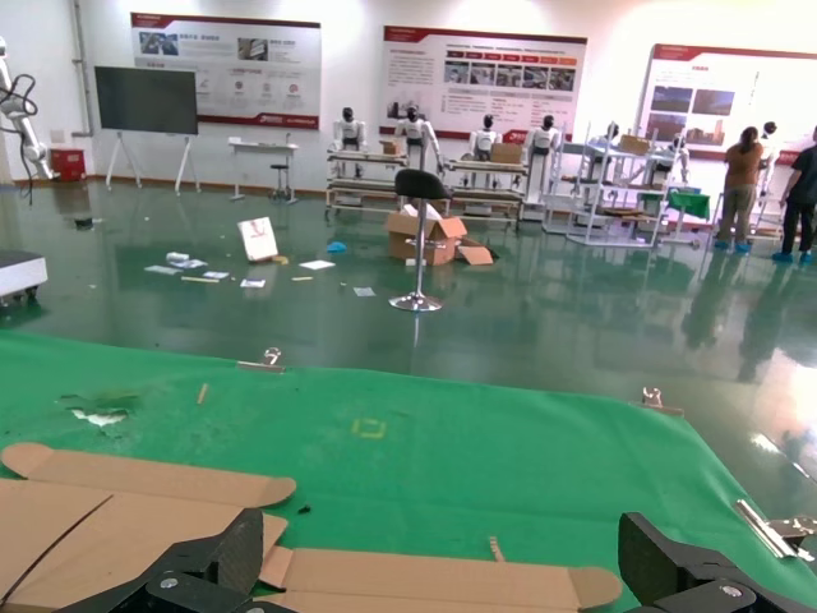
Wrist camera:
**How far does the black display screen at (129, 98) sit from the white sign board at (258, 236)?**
That's roughly 2676 millimetres.

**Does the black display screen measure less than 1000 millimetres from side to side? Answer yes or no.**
Yes.

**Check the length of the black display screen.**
I'd put the black display screen at 1069 millimetres.

